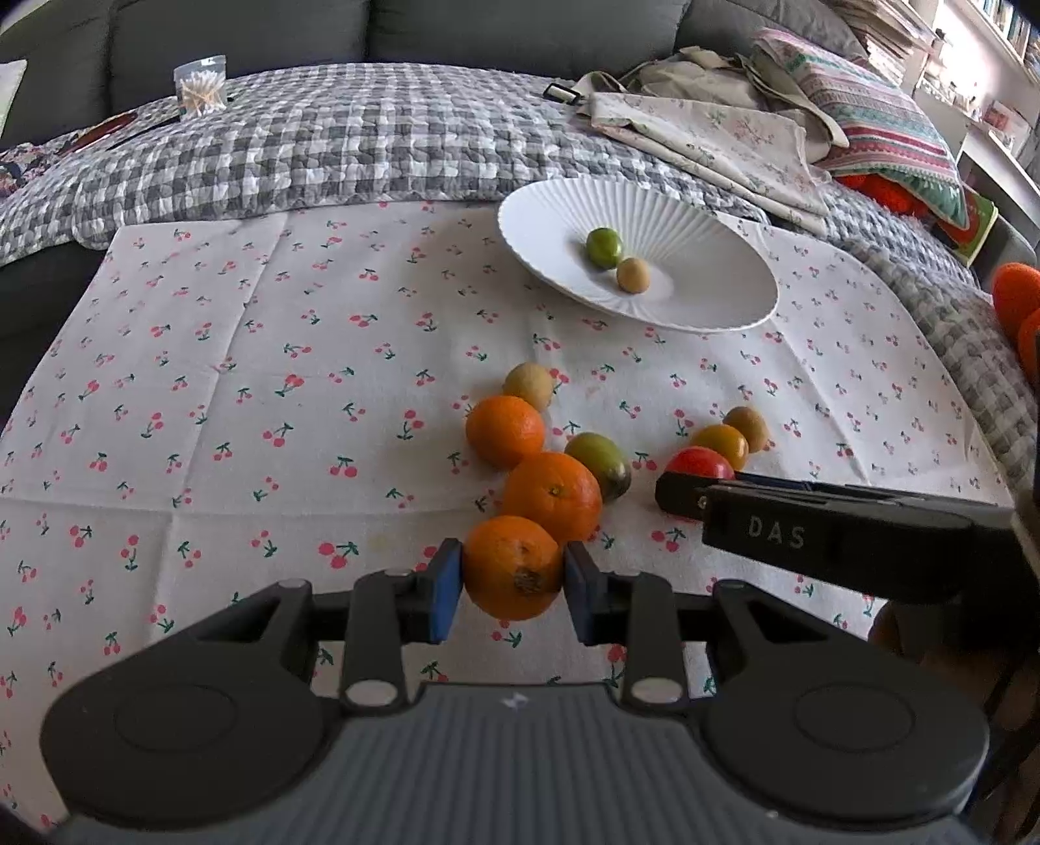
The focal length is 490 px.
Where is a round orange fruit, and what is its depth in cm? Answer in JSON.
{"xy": [511, 558], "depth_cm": 13.6}
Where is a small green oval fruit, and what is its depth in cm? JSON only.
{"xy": [601, 455], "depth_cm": 22.4}
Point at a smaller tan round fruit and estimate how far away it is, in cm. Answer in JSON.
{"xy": [528, 383], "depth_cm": 24.8}
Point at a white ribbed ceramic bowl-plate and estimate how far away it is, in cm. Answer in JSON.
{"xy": [709, 283], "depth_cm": 34.9}
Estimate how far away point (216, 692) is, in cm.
5.3
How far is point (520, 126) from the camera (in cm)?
42.1
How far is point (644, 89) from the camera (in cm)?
58.6
